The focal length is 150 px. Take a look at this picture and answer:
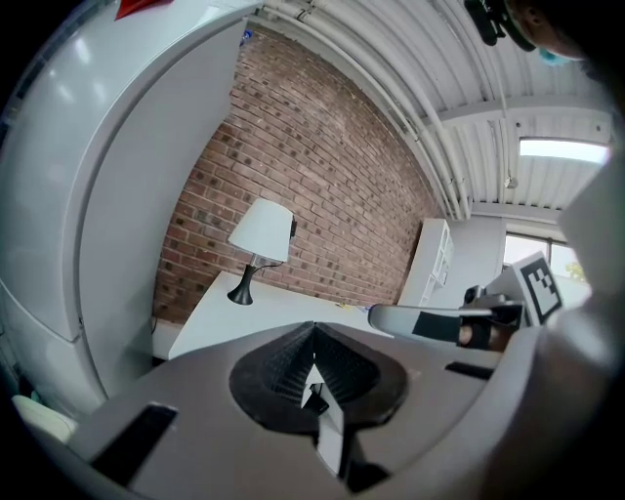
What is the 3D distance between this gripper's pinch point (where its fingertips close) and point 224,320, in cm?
38.6

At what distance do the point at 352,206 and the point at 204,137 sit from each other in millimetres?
1005

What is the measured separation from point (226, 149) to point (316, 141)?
1.885ft

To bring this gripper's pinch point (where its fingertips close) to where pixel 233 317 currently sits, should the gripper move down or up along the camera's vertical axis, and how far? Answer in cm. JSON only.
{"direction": "down", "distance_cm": 15.7}

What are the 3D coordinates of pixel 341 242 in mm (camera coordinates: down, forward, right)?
(-41, 1088, 212)

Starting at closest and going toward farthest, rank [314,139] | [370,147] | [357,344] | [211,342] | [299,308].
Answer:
[357,344], [211,342], [299,308], [314,139], [370,147]

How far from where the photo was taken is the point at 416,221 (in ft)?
5.45

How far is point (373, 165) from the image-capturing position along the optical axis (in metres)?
1.15

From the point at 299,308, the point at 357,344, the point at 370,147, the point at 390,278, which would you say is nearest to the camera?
the point at 357,344

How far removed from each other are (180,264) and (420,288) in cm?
211.0

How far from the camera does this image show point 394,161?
1.28 m

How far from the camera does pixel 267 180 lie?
0.77m

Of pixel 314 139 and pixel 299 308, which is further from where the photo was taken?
pixel 314 139

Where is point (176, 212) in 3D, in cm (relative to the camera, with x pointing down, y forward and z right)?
(-17.8, 57.0, -67.6)

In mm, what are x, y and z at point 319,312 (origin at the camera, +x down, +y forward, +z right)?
(335, 726, 36)

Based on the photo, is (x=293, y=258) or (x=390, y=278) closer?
(x=293, y=258)

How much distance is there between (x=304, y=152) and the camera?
2.760 ft

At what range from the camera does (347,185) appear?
3.403ft

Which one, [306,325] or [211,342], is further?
[211,342]

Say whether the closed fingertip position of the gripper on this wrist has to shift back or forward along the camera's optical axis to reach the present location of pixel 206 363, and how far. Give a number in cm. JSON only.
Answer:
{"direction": "back", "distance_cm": 6.6}

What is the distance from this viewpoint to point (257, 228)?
17.23 inches

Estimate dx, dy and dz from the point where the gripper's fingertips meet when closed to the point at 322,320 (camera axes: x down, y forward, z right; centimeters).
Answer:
(28.4, 53.6, 3.8)

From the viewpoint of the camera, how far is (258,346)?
0.220 feet

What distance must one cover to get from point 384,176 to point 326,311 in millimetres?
1266

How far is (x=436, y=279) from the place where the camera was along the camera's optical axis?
61.41 inches

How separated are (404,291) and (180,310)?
2.08 m

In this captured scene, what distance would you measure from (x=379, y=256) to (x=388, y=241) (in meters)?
0.19
